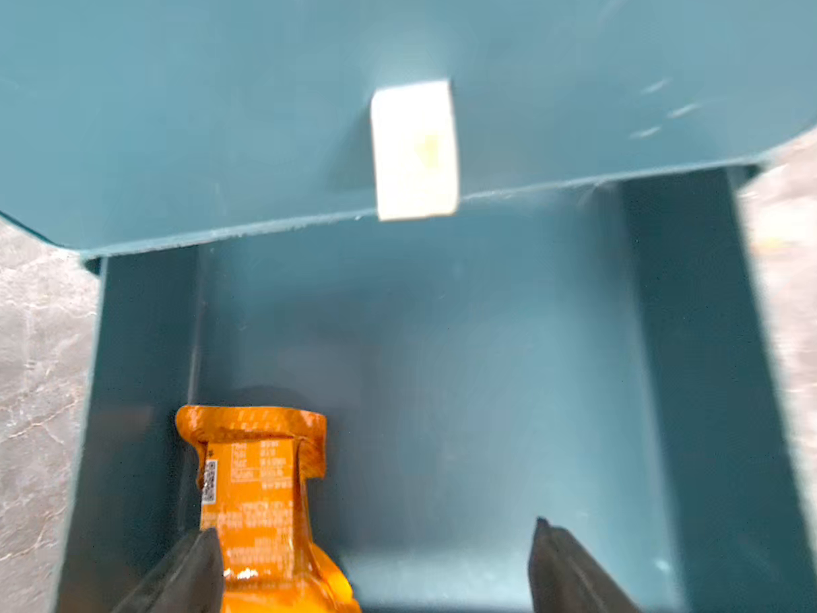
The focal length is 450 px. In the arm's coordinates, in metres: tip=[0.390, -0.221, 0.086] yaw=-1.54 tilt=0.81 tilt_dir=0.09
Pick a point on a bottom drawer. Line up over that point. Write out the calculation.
Bottom drawer: at (524, 349)
Where the gripper would land: (380, 526)
Error right in the picture ~ 0.058 m
Error up in the picture ~ 0.059 m
Picture right, in the arm's axes = (cos(yaw), sin(yaw)) = (cos(-1.54), sin(-1.54)) = (0.031, -1.000)
Picture up, in the arm's axes = (-sin(yaw), cos(yaw)) = (1.000, 0.031)
Move = error right * picture right + error up * picture up = 0.058 * (0.031, -1.000) + 0.059 * (1.000, 0.031) = (0.061, -0.056) m
New position = tip + move = (0.390, -0.221) + (0.061, -0.056) = (0.451, -0.277) m
Length of the move = sqrt(0.061**2 + (-0.056)**2) = 0.083 m
Lined up to begin with (within 0.02 m)? 0.083 >= 0.02, so no
